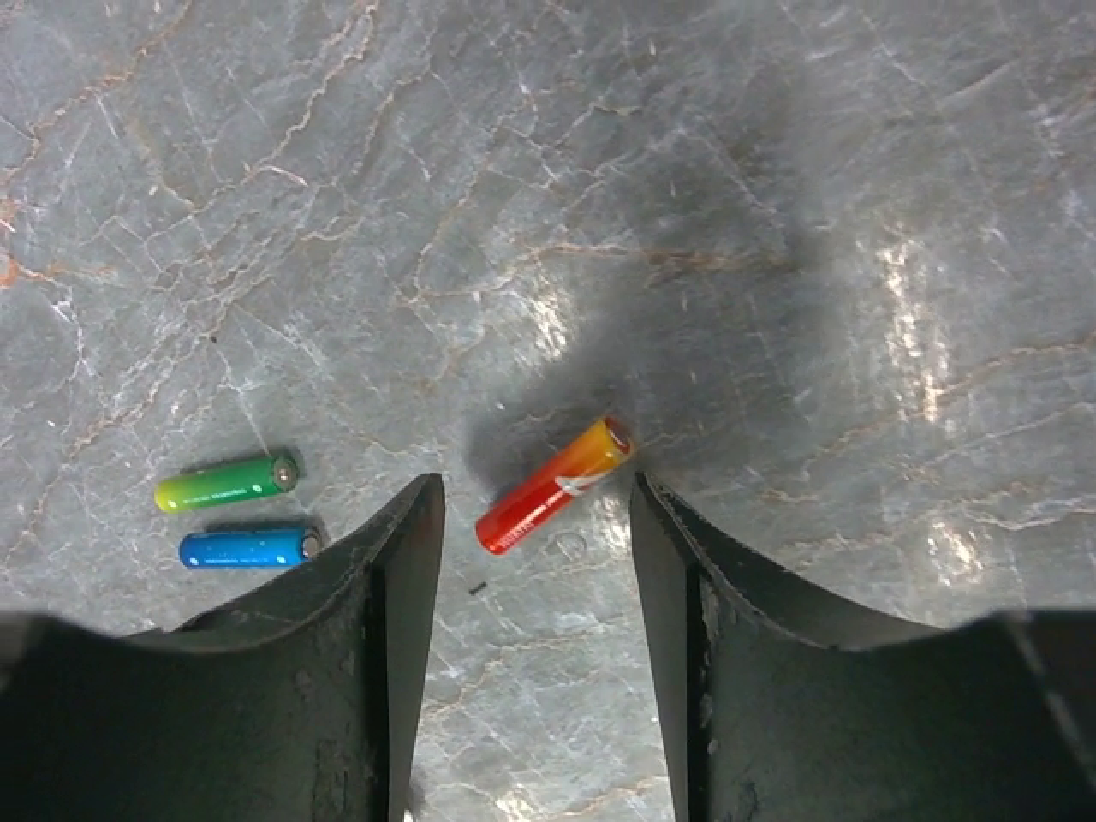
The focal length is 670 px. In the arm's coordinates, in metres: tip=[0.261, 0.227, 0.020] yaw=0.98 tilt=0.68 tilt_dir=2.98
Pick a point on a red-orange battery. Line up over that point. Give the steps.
Red-orange battery: pixel (603, 449)
Going straight down, the gripper lands at: (534, 493)
Offset right in the image ≈ 0.015 m
Offset up in the image ≈ 0.011 m
Image right, in the arm's axes = (cos(yaw), sin(yaw)) = (cos(0.98), sin(0.98)) = (0.557, 0.830)
Image up, in the arm's axes = (-sin(yaw), cos(yaw)) = (-0.830, 0.557)
Move = offset right * image right + offset up * image up = 0.015 * (0.557, 0.830) + 0.011 * (-0.830, 0.557) = (-0.001, 0.019) m
Target = tip + move = (0.261, 0.227) + (-0.001, 0.019) = (0.260, 0.246) m
Length of the move = sqrt((-0.001)^2 + 0.019^2) = 0.019 m
Already lined up (within 0.02 m)? 0.019 < 0.02, so yes
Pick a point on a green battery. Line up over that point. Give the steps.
Green battery: pixel (271, 475)
Going straight down, the gripper lands at: (534, 493)
Offset right in the image ≈ -0.071 m
Offset up in the image ≈ -0.003 m
Image right, in the arm's axes = (cos(yaw), sin(yaw)) = (cos(0.98), sin(0.98)) = (0.557, 0.830)
Image up, in the arm's axes = (-sin(yaw), cos(yaw)) = (-0.830, 0.557)
Move = offset right * image right + offset up * image up = -0.071 * (0.557, 0.830) + (-0.003) * (-0.830, 0.557) = (-0.037, -0.061) m
Target = tip + move = (0.261, 0.227) + (-0.037, -0.061) = (0.224, 0.166) m
Length of the move = sqrt((-0.037)^2 + (-0.061)^2) = 0.071 m
Already lined up (within 0.02 m)? 0.071 >= 0.02, so no
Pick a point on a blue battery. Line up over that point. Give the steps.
Blue battery: pixel (279, 547)
Going straight down, the gripper lands at: (534, 493)
Offset right in the image ≈ -0.072 m
Offset up in the image ≈ -0.024 m
Image right, in the arm's axes = (cos(yaw), sin(yaw)) = (cos(0.98), sin(0.98)) = (0.557, 0.830)
Image up, in the arm's axes = (-sin(yaw), cos(yaw)) = (-0.830, 0.557)
Move = offset right * image right + offset up * image up = -0.072 * (0.557, 0.830) + (-0.024) * (-0.830, 0.557) = (-0.020, -0.073) m
Target = tip + move = (0.261, 0.227) + (-0.020, -0.073) = (0.241, 0.154) m
Length of the move = sqrt((-0.020)^2 + (-0.073)^2) = 0.076 m
Already lined up (within 0.02 m)? 0.076 >= 0.02, so no
